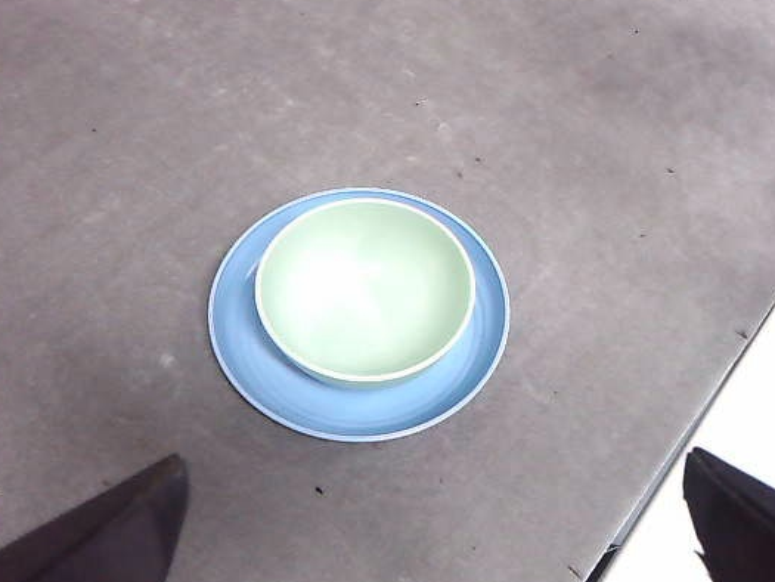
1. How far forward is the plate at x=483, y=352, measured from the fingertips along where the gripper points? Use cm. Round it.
31 centimetres more.
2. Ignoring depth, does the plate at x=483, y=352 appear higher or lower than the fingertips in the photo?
The plate at x=483, y=352 is higher in the photo.
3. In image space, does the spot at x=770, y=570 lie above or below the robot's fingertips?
In the shot, the spot at x=770, y=570 is below the robot's fingertips.
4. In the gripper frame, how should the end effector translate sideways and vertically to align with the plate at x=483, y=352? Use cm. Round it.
Move the gripper 3 centimetres right and 12 centimetres down.
